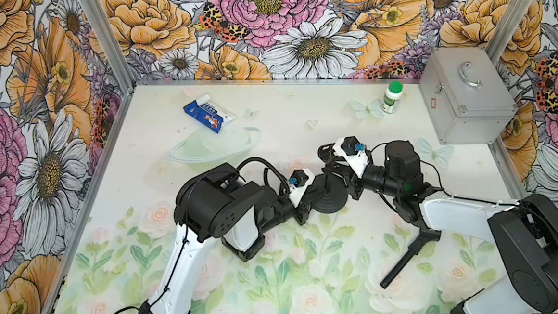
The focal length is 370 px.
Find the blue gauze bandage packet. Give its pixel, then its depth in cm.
(214, 117), 109.8 cm
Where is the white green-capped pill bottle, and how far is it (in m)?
(393, 92), 1.091 m
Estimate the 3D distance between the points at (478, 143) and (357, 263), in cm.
52.4
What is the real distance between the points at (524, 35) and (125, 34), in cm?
117.6
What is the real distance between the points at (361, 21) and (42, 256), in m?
1.022
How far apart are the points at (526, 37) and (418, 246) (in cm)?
65.7
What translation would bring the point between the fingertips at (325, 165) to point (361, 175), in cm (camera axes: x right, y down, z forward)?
7.0, 1.0, -8.1
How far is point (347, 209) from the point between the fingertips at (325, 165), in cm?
15.5
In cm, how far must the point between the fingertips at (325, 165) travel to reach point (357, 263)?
24.1
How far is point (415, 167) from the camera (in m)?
0.715
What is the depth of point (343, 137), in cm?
77.8
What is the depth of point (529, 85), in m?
1.013
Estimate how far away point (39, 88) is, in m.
0.829
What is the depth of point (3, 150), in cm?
72.4
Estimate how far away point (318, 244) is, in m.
0.891
